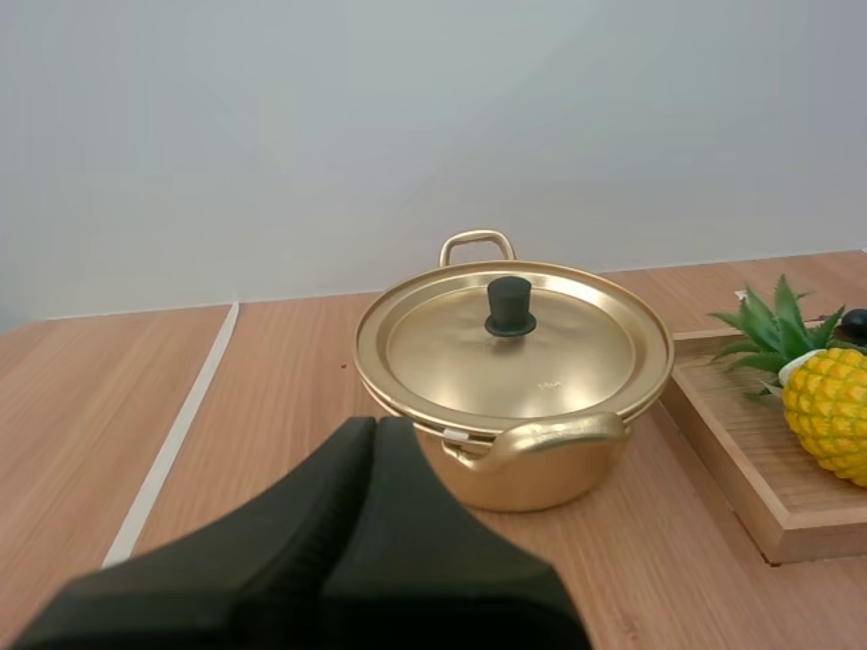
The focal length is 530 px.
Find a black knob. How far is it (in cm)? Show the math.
Location: (510, 308)
Edge pixels: (510, 276), (510, 337)
Apparent size = 337 - 276 = 61 px
True size ≈ 3.3 cm
Distance = focal length × true size / apparent size = 530 × 3.3 / 61 = 28.7 cm
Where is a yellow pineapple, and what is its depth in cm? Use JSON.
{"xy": [829, 405], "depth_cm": 25.6}
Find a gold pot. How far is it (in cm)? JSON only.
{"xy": [530, 447], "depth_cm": 19.9}
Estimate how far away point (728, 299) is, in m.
0.454
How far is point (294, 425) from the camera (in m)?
0.346
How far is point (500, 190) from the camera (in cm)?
46.1
